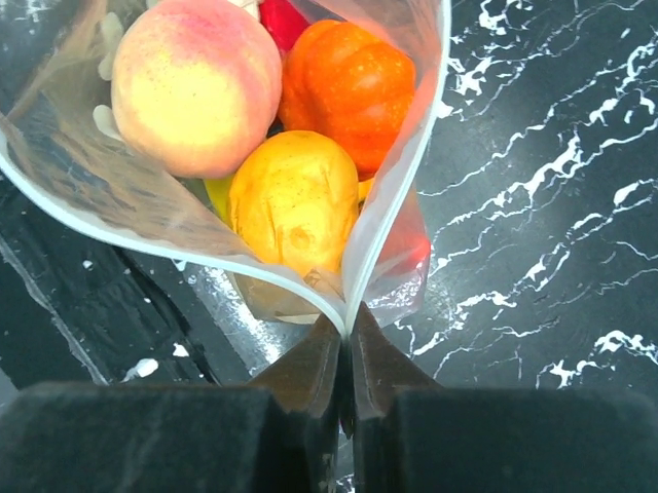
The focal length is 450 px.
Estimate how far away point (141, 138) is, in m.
0.178
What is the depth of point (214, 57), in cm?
17.9
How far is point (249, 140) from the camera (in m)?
0.196
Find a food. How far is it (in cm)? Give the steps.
Position in the image: (197, 59)
Opposite edges: (111, 84), (279, 92)
Span in pixels = sqrt((279 - 111)**2 + (92 - 84)**2) = 168 px
Real span ~ 6.9 cm
Distance from the camera = focal length * real span / span in pixels = 450 * 6.9 / 168 = 18.5 cm
